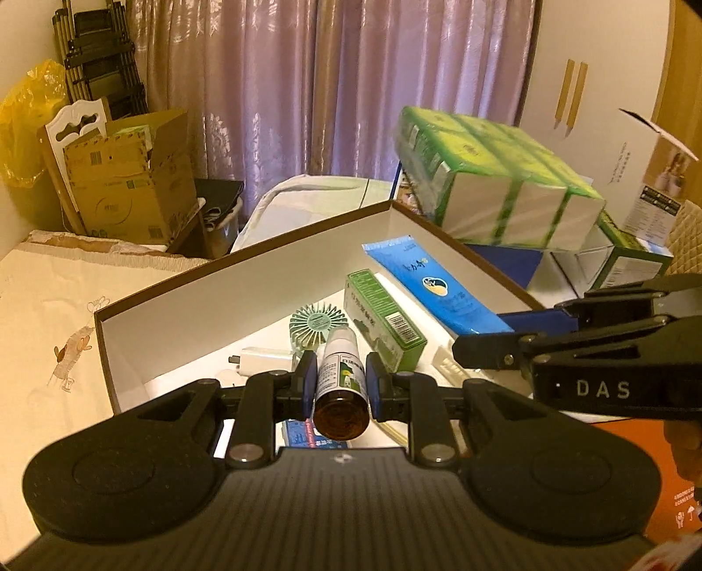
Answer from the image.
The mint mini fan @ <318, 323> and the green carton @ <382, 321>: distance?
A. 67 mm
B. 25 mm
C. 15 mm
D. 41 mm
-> A.
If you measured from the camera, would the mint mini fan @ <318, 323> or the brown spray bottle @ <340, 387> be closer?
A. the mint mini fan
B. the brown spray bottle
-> B.
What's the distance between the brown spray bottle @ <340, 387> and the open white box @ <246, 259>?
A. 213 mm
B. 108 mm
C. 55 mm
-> A.
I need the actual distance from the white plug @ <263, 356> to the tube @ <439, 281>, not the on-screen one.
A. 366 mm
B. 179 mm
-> B.
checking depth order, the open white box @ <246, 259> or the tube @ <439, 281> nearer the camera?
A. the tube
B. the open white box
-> A.
